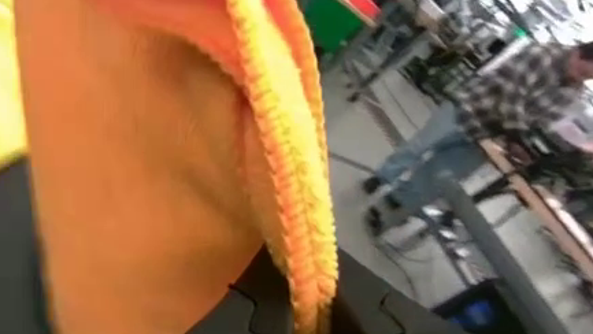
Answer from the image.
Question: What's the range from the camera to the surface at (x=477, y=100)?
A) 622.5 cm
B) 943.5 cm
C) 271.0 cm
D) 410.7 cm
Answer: C

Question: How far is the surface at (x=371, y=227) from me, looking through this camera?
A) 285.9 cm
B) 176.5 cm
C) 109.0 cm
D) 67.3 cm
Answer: A

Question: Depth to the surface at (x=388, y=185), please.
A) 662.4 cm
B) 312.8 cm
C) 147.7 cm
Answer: B

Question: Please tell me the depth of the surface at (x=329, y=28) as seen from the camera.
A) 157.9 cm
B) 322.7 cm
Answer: B

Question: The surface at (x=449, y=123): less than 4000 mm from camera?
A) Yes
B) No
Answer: A

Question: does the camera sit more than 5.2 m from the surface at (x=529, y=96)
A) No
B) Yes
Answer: A

